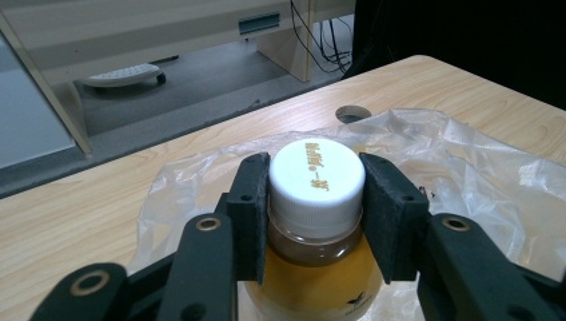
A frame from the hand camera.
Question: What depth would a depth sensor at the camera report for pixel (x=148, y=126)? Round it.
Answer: 5 feet

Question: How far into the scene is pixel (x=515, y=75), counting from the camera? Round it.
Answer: 4 feet

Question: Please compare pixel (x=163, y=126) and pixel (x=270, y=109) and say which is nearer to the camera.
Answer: pixel (x=270, y=109)

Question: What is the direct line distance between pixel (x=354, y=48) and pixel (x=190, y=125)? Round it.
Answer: 3 feet

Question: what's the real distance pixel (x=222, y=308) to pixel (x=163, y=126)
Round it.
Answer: 5 feet

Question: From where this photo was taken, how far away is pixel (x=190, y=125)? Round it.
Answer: 5 feet

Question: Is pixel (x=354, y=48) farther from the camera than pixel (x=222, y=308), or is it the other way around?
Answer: pixel (x=354, y=48)

